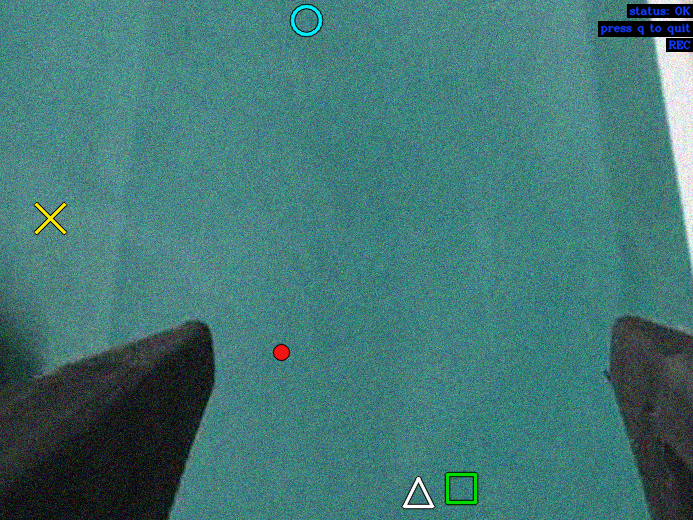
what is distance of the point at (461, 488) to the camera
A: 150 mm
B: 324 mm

B

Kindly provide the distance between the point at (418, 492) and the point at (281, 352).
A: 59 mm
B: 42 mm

A

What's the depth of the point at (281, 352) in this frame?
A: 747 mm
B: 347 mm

B

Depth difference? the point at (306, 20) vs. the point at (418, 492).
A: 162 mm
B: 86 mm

B

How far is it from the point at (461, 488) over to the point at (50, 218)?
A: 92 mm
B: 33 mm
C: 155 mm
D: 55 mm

C

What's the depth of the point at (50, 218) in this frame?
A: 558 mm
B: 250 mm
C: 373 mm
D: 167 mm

C

